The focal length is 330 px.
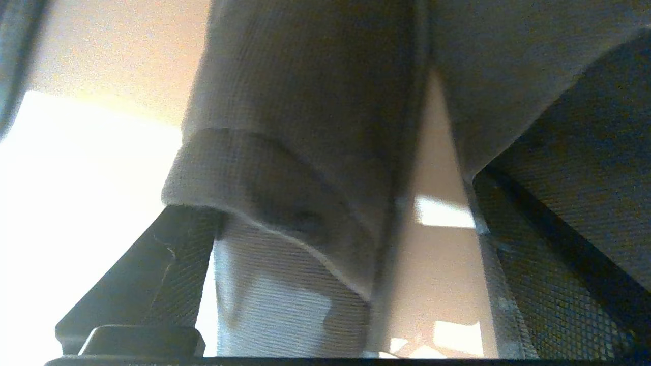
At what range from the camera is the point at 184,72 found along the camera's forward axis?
6.44 inches

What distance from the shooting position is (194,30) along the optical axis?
161 millimetres

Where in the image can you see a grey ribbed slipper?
[285,127]
